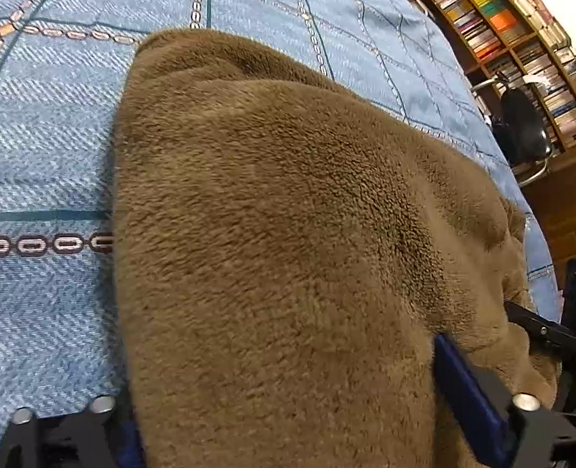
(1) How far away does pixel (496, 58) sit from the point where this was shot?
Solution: The depth is 1614 mm.
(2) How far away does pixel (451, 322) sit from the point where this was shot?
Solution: The depth is 105 mm.
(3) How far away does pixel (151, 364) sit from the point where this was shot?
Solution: The depth is 69 mm.
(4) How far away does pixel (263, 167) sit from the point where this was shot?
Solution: The depth is 86 mm.
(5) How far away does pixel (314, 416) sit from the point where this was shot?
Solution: The depth is 72 mm.
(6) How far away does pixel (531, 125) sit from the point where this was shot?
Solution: The depth is 1318 mm.
